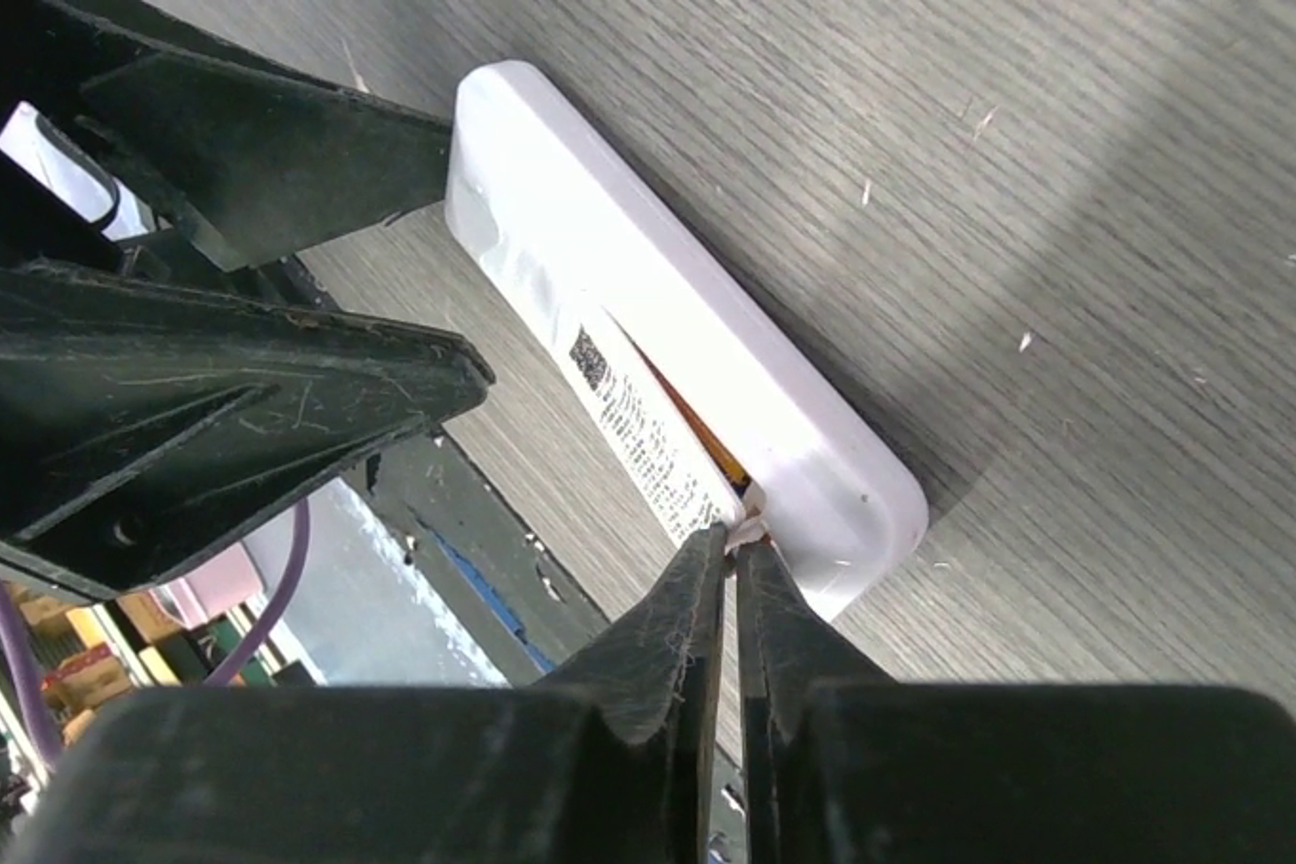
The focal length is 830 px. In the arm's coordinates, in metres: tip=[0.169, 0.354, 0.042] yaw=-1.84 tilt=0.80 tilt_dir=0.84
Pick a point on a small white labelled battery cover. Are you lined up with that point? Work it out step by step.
Small white labelled battery cover: at (596, 265)
Spot straight below the gripper: (830, 485)
Gap right in the picture: about -0.042 m
Gap up in the picture: about 0.041 m
Picture right, in the arm's axes = (cos(yaw), sin(yaw)) = (cos(-1.84), sin(-1.84)) = (-0.266, -0.964)
Picture up, in the arm's axes = (-sin(yaw), cos(yaw)) = (0.964, -0.266)
Move = gap right * picture right + gap up * picture up = -0.042 * (-0.266, -0.964) + 0.041 * (0.964, -0.266) = (0.051, 0.030) m
Goal = tip + move = (0.169, 0.354) + (0.051, 0.030) = (0.220, 0.384) m
Distance to move = sqrt(0.051^2 + 0.030^2) = 0.059 m
Lined up (within 0.02 m)? 0.059 >= 0.02, so no
